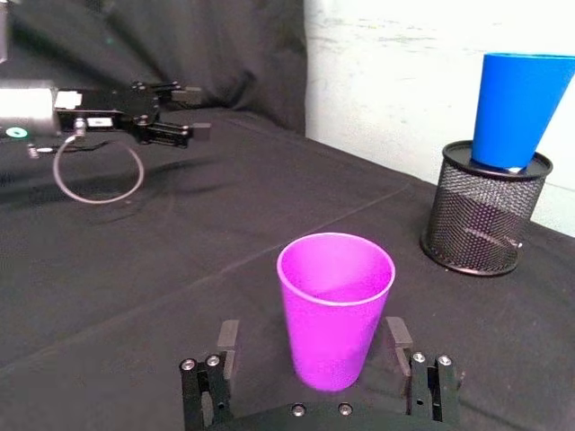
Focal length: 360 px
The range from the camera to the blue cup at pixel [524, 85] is 0.25 metres.
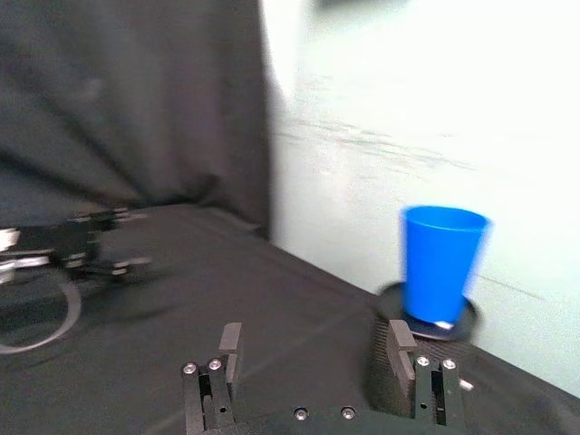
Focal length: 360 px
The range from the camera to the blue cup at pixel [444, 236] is 0.25 metres.
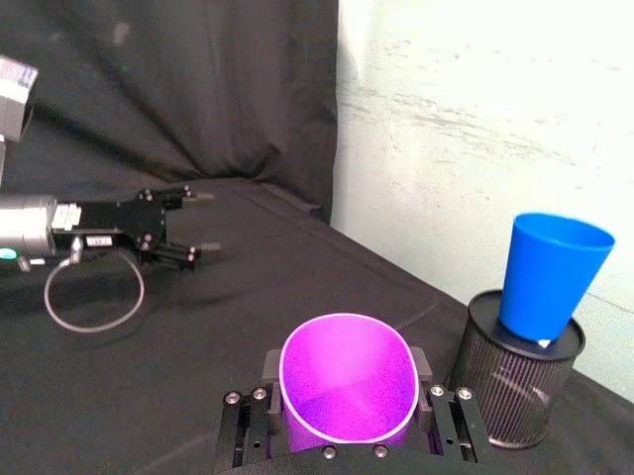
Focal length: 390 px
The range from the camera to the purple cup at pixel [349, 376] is 0.17 metres.
